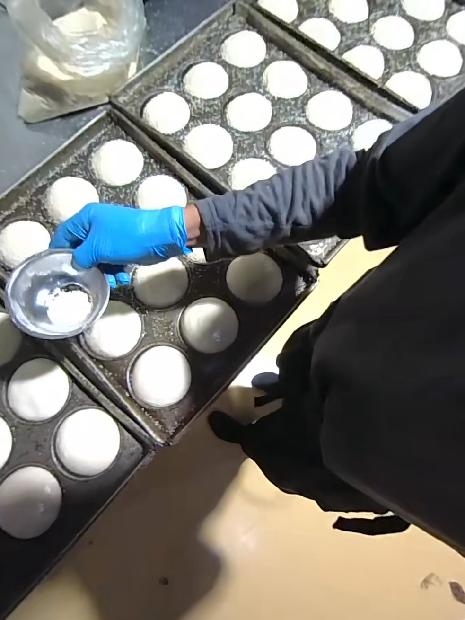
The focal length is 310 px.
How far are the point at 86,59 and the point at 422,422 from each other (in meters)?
0.735

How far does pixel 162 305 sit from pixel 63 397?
8.57 inches

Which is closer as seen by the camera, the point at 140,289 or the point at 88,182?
the point at 140,289

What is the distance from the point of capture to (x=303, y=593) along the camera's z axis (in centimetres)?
114.9

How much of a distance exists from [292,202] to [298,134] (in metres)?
0.380

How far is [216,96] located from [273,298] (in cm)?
44.1

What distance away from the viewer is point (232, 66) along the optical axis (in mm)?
704

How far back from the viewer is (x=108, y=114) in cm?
62.5

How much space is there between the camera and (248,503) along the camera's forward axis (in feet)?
3.807

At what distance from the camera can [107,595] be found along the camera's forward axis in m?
0.949

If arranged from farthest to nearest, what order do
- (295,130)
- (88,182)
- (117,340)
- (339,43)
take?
(339,43) → (295,130) → (88,182) → (117,340)

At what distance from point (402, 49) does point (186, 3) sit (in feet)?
1.712

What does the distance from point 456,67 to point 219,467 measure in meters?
1.393

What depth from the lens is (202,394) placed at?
48.9 centimetres

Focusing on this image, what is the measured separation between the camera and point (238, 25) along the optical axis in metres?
0.738

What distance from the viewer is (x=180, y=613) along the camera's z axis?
1.004m

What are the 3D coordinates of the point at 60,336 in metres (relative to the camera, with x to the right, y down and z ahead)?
(-0.194, 0.031, 0.327)

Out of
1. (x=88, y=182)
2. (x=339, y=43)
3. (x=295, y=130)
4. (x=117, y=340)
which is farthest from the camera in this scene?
(x=339, y=43)

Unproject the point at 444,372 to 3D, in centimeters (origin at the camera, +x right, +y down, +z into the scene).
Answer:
(14.9, 4.7, 23.5)

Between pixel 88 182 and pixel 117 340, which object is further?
pixel 88 182

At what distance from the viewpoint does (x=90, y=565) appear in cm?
92.7

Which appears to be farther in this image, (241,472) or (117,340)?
(241,472)

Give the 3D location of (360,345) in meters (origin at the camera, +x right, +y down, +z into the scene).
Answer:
(0.125, 0.038, 0.323)
